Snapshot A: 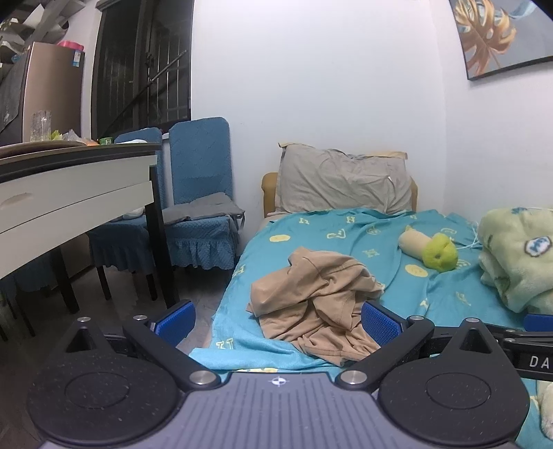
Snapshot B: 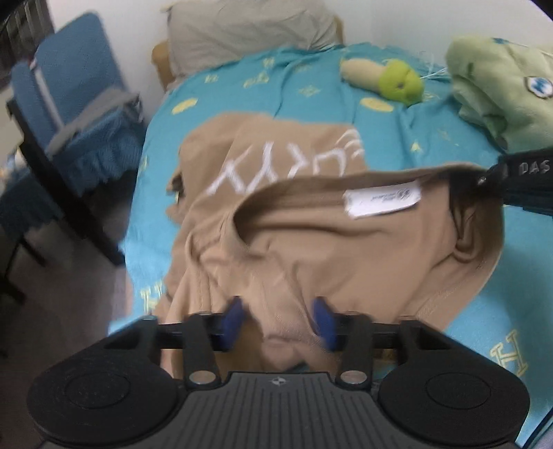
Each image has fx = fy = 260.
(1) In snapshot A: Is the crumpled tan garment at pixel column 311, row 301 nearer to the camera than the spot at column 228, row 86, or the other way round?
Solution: The crumpled tan garment at pixel column 311, row 301
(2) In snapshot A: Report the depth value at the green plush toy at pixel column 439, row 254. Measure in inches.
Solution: 24.7 inches
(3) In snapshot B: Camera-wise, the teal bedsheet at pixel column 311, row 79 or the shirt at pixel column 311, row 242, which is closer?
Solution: The shirt
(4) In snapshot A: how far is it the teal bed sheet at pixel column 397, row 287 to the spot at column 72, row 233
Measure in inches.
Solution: 31.3 inches
